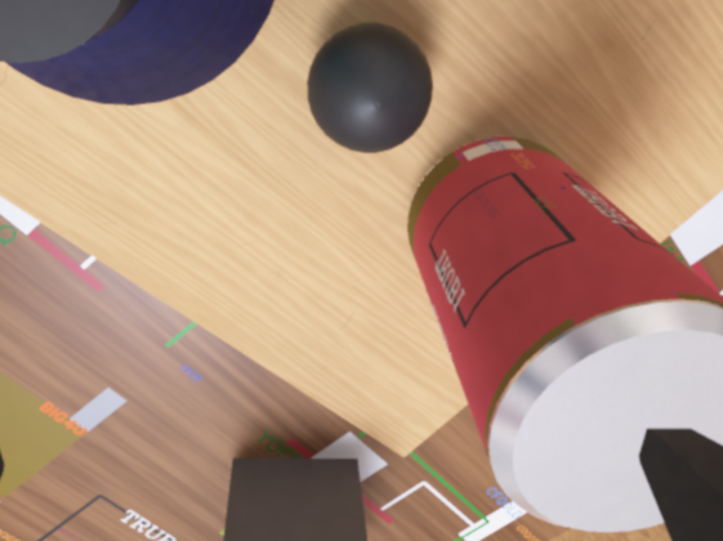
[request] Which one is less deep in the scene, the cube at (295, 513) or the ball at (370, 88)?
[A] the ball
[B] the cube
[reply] [A]
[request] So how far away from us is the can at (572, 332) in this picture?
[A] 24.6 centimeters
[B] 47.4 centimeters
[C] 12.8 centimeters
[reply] [C]
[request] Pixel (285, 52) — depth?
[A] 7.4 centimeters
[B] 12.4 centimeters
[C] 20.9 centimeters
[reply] [C]
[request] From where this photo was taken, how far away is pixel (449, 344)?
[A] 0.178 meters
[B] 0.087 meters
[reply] [A]
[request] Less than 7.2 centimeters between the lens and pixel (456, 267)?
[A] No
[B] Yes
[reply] [A]
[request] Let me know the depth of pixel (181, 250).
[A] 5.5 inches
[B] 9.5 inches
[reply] [B]
